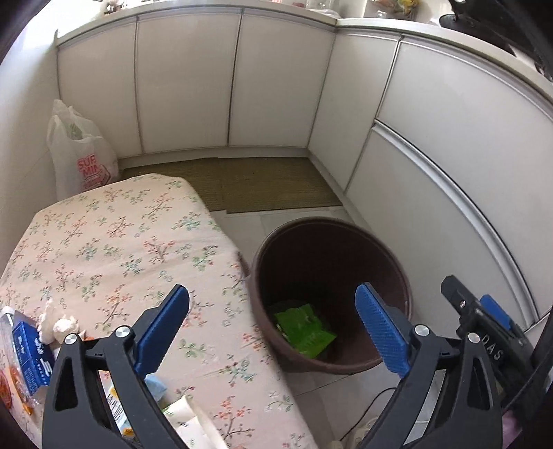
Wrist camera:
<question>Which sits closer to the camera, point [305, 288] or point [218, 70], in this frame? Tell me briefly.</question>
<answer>Point [305, 288] is closer.</answer>
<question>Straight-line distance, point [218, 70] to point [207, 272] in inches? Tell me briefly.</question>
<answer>Straight line: 31 inches.</answer>
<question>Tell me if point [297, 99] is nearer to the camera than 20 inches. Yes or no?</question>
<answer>No.</answer>
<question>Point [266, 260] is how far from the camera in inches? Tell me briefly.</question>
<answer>13 inches from the camera.</answer>
